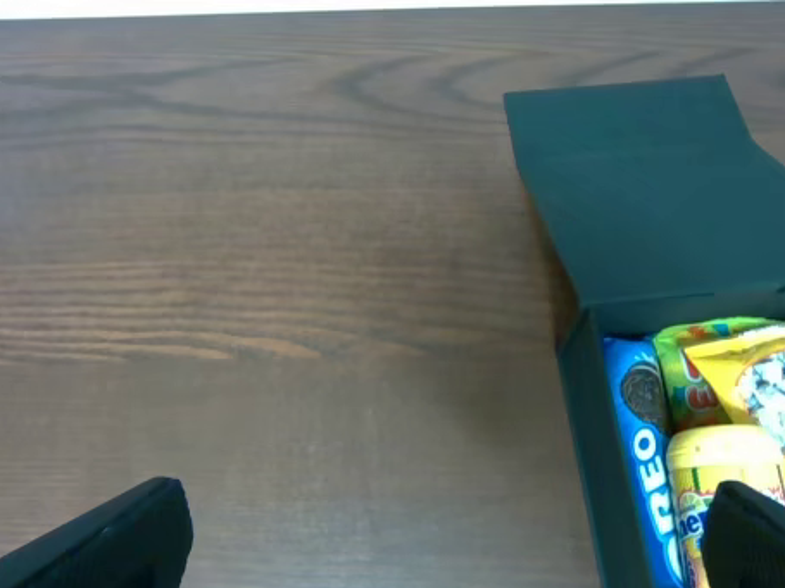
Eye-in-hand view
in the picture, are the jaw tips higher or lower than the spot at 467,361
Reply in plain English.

In the picture, the jaw tips appear lower than the spot at 467,361.

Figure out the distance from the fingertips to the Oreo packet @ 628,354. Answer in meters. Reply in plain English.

Straight-line range from the fingertips to the Oreo packet @ 628,354: 0.274 meters.

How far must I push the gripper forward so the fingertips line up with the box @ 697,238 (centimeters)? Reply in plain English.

For the fingertips to be even with the box @ 697,238, the arm must advance 27.7 centimeters.

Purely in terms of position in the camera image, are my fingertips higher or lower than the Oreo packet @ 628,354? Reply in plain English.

In the camera image, the fingertips appear lower than the Oreo packet @ 628,354.

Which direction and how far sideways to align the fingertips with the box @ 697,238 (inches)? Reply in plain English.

The lateral move that lines the hand up with the box @ 697,238 is 6.6 inches right.

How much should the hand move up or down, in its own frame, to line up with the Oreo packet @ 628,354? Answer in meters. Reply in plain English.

The TCP, moving up or down in the tool frame to center on the Oreo packet @ 628,354, needs to go 0.103 meters down.

